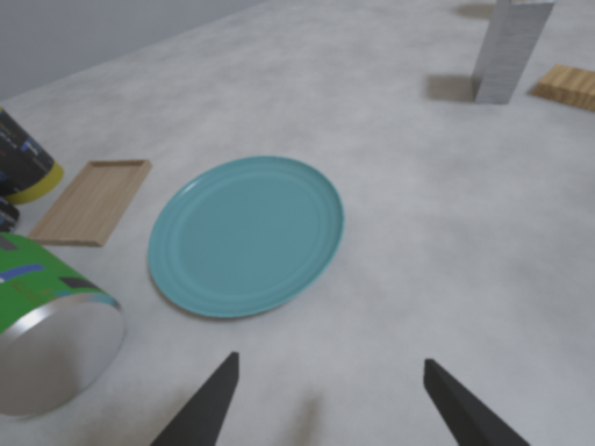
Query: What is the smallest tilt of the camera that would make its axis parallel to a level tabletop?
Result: 51°.
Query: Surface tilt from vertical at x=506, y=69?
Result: 0°.
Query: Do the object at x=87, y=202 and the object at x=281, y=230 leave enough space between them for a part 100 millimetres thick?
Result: No.
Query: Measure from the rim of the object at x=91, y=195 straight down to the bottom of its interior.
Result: 8 millimetres.
